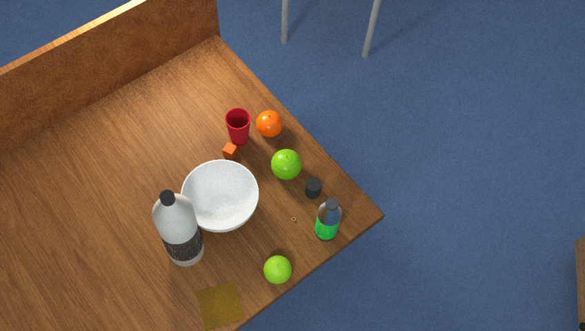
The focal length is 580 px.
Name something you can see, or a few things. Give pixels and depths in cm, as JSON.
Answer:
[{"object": "bottle", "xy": [178, 228], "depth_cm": 120.8}, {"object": "cup", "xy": [238, 121], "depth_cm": 155.8}, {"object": "cube", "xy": [230, 150], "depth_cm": 153.7}, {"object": "cylinder", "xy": [313, 187], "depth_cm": 147.2}]

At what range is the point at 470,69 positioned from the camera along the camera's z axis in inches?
104.43

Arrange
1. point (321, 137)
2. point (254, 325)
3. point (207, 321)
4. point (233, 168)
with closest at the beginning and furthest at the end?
point (207, 321)
point (233, 168)
point (254, 325)
point (321, 137)

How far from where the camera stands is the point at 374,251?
2.222 m

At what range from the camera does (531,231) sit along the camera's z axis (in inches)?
89.95

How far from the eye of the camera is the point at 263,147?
5.177ft

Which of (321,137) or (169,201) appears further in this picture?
(321,137)

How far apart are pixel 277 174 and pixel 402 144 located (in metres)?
1.088

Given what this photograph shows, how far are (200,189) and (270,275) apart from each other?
0.985ft

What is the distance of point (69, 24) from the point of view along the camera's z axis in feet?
8.839

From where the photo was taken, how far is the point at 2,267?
1395mm

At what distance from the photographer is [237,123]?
5.133 ft

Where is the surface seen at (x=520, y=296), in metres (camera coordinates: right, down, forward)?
(0.851, 0.488, 2.159)

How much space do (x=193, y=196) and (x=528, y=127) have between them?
1.669 meters

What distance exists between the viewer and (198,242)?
1344 mm

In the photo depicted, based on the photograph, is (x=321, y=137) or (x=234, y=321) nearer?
(x=234, y=321)

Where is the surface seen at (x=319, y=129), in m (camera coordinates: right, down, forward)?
(0.116, -0.152, 2.471)

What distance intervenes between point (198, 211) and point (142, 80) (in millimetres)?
459
